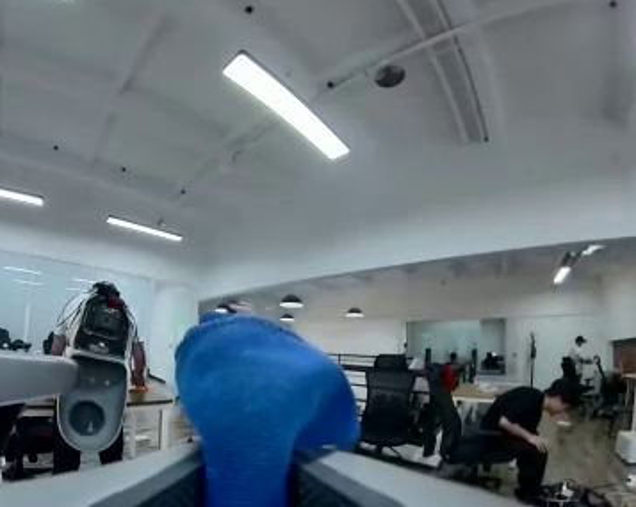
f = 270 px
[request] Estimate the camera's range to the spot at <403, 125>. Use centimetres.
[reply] 313.3 cm
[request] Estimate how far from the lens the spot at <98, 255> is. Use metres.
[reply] 3.695 m
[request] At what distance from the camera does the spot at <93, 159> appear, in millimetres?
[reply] 3085 mm
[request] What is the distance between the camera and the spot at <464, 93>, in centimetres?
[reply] 247.7 cm
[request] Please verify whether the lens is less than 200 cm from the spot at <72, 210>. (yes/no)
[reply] no
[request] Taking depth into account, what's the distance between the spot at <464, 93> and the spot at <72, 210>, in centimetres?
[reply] 560.5 cm
